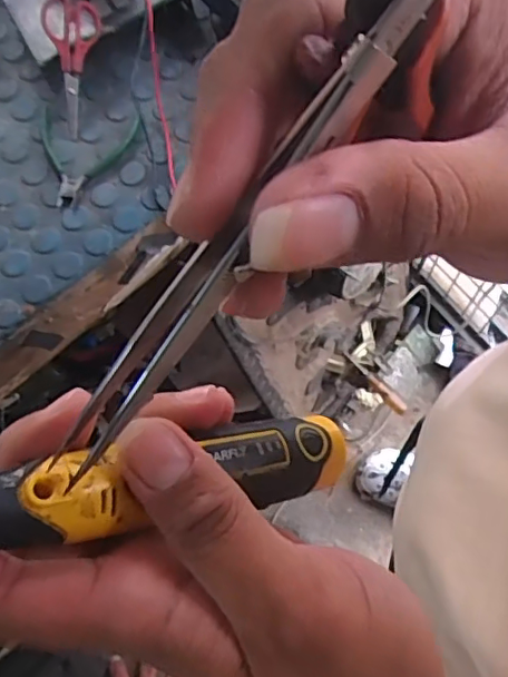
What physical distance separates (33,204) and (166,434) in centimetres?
47.8

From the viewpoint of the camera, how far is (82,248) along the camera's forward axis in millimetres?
569

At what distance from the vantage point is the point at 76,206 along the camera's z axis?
1.906ft

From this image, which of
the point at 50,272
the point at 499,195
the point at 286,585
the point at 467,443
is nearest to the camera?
the point at 499,195

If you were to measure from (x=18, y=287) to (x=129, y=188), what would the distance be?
0.448 feet

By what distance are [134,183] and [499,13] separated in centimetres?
49.3

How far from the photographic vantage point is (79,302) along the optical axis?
59.0cm

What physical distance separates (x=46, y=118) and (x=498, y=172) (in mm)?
584

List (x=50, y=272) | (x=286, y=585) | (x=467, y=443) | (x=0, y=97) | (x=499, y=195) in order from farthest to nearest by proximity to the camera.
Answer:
1. (x=0, y=97)
2. (x=50, y=272)
3. (x=467, y=443)
4. (x=286, y=585)
5. (x=499, y=195)

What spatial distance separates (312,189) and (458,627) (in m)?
0.243

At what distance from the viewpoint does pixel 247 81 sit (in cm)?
11.3

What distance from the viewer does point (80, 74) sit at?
0.596m

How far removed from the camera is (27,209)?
0.584m

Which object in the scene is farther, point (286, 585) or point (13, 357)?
point (13, 357)

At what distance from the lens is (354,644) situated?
0.156m

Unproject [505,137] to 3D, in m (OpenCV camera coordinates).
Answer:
(0.051, -0.041, 0.126)

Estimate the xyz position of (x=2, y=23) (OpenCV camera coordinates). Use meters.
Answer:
(-0.260, -0.325, 0.646)

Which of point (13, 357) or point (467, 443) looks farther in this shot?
point (13, 357)

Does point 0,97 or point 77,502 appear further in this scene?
point 0,97

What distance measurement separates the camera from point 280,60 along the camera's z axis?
114 mm

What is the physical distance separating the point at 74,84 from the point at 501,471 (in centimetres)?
51.9

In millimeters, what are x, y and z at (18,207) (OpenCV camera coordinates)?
(-220, -122, 585)

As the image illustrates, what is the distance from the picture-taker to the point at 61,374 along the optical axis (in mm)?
977
